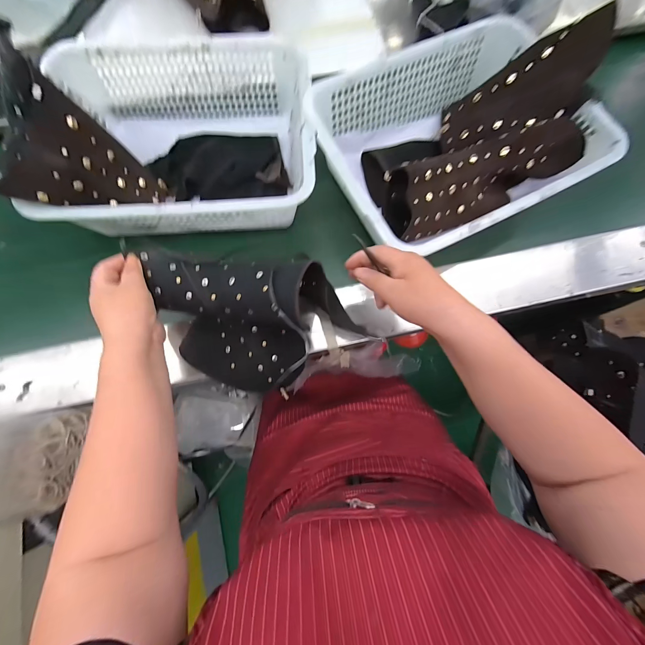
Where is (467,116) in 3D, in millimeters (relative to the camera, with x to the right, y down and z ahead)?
(239, -341, 462)

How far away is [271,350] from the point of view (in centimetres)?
38.2

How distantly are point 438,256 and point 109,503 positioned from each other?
0.603 meters

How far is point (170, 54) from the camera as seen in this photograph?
43.5 centimetres

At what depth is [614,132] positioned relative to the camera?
390 mm

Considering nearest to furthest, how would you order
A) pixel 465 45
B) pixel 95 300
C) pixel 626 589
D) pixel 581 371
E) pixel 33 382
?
pixel 626 589 → pixel 95 300 → pixel 33 382 → pixel 465 45 → pixel 581 371

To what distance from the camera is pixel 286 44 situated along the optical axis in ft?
1.414

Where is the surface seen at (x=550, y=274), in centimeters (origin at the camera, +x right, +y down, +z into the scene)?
(34.7, -7.3, 42.4)

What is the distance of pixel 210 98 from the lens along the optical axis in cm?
48.6

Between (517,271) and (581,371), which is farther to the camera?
(581,371)

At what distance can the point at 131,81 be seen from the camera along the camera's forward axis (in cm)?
46.2

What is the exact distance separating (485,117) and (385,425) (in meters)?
0.523

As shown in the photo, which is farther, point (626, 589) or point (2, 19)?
point (2, 19)

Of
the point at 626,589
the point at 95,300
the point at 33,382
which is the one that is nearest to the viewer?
the point at 626,589

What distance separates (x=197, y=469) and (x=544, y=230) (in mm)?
1980

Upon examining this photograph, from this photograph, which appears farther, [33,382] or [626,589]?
[33,382]

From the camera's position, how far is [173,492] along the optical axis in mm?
276

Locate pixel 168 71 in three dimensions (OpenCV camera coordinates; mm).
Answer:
(-250, -408, 453)

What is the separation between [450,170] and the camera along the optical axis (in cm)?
40.4

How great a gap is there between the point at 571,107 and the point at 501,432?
1.588ft

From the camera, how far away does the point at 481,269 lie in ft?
1.524

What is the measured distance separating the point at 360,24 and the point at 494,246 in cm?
50.6

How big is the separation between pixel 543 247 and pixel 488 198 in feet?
0.387
